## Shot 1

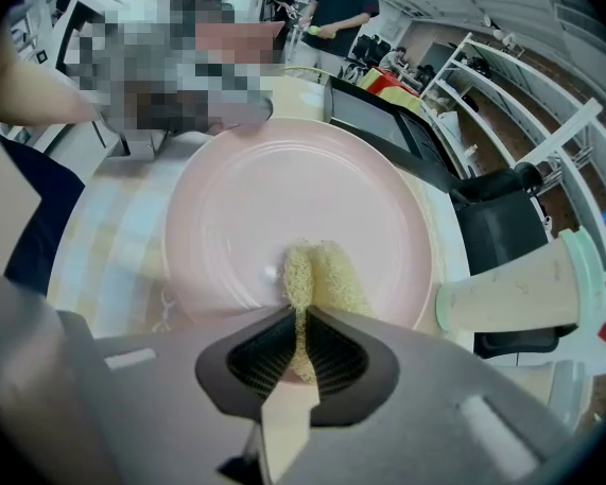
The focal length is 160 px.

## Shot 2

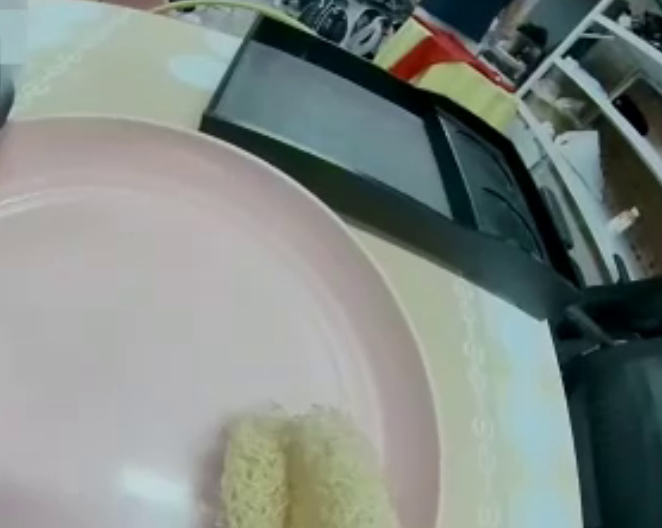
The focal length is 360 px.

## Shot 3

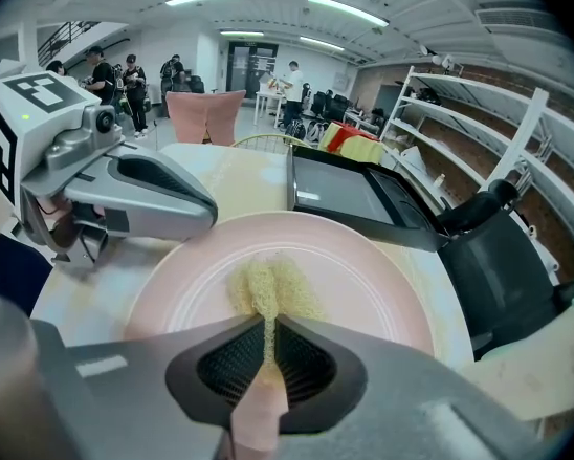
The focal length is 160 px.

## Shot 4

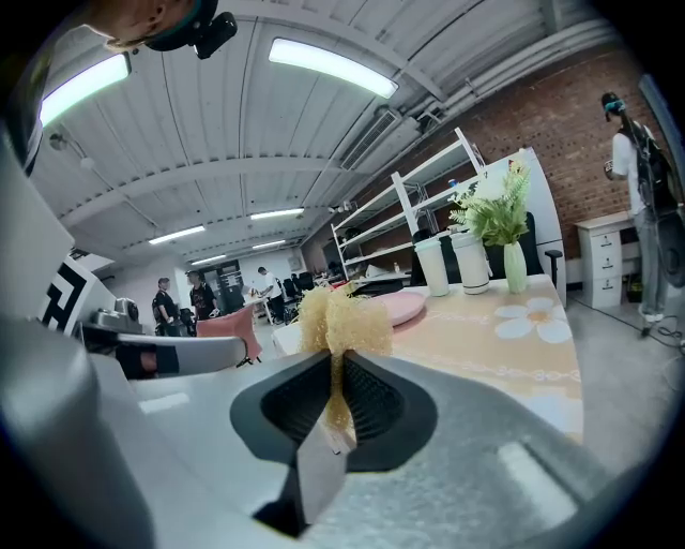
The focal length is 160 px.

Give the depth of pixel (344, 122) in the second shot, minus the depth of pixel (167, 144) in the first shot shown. 0.174 metres
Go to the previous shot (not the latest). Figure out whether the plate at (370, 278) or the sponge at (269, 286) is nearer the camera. the sponge
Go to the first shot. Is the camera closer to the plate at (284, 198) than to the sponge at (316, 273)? no
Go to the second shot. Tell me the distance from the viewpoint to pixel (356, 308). 0.166 metres
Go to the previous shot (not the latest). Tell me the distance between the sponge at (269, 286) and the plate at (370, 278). 0.110 metres
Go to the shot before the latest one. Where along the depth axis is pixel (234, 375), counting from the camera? 0.062 metres
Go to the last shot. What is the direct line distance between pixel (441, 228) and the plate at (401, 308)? 2.326 metres
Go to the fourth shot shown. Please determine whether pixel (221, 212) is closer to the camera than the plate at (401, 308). no
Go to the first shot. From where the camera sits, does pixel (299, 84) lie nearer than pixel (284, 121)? no
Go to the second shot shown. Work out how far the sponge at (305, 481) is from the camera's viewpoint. 0.098 metres
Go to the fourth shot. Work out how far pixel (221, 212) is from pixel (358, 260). 3.195 metres
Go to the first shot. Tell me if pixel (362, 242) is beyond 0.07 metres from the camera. yes
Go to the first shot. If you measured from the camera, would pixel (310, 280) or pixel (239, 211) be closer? pixel (310, 280)
